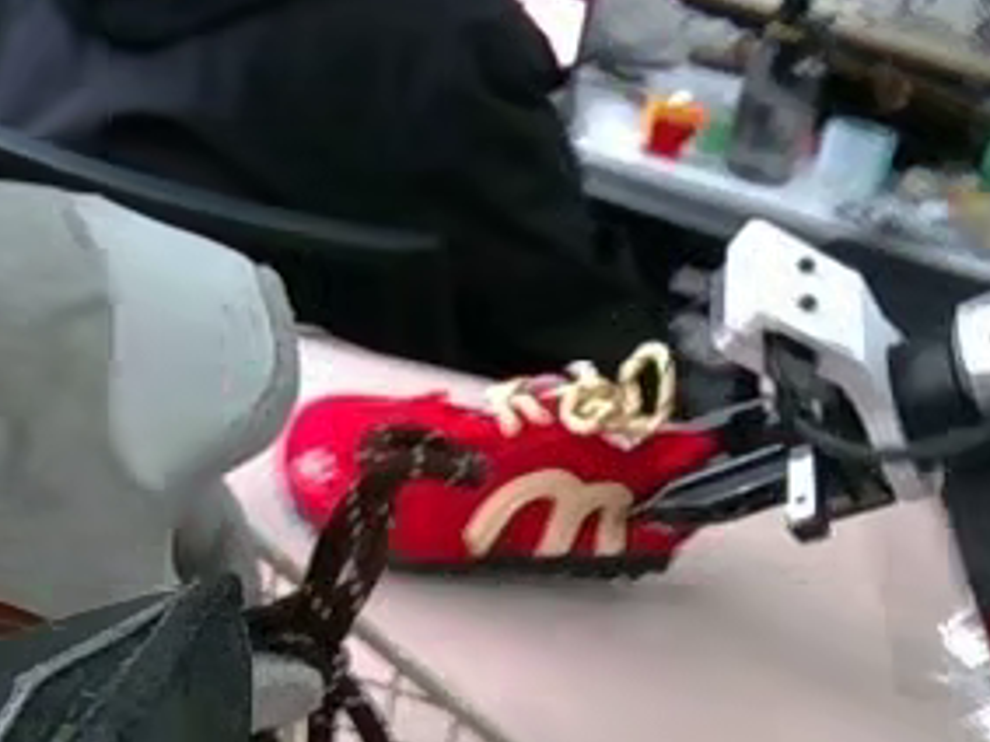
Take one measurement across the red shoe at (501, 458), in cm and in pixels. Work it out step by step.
True size ≈ 6.7 cm
Opposite edges: (491, 394), (519, 567)
Apparent size = √((519 − 491)² + (567 − 394)²) = 175 px
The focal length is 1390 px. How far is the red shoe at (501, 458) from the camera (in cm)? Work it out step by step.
Distance from the camera = focal length × true size ÷ apparent size = 1390 × 6.7 ÷ 175 = 53.2 cm
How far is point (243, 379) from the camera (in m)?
0.153
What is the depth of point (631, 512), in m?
0.520
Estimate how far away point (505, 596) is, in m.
0.541
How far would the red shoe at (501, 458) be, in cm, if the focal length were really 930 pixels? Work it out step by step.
Distance from the camera = focal length × true size ÷ apparent size = 930 × 6.7 ÷ 175 = 35.6 cm
